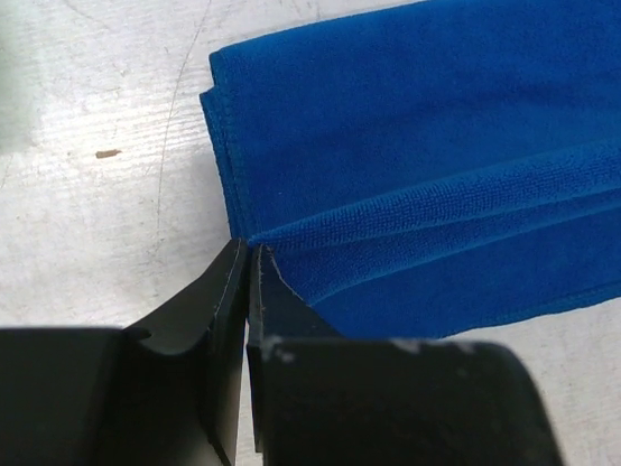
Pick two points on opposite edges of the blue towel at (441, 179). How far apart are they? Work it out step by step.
Actual size ≈ 17.9 cm
Edge pixels: (407, 5), (471, 328)
Size in the image = √((471 - 407)² + (328 - 5)²) = 329 px
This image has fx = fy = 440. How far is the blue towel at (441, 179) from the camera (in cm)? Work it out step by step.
Depth = focal length · actual size / size in the image = 440 · 17.9 / 329 = 23.9 cm
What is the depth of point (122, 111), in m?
0.22
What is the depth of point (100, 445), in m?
0.03
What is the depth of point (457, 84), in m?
0.23
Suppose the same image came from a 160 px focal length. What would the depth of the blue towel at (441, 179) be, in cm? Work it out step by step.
Depth = focal length · actual size / size in the image = 160 · 17.9 / 329 = 8.7 cm
